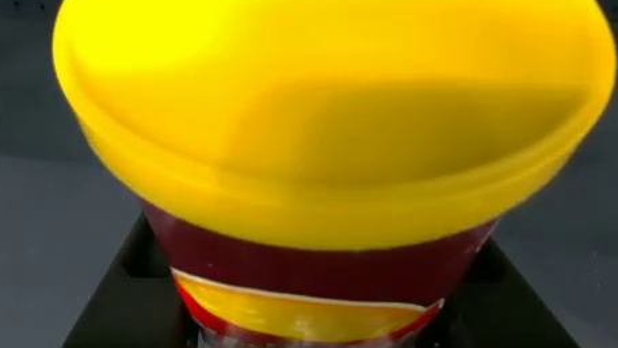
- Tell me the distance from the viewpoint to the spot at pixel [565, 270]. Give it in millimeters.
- Looks like 281 millimeters.
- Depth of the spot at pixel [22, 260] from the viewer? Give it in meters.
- Estimated at 0.25 meters.
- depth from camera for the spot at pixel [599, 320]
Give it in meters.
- The camera is 0.26 meters from the spot at pixel [599, 320].
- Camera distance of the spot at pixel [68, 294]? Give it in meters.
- I'd estimate 0.24 meters.
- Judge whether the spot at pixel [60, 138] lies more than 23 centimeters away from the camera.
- Yes.
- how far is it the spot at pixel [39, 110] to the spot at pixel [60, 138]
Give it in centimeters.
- About 4 centimeters.
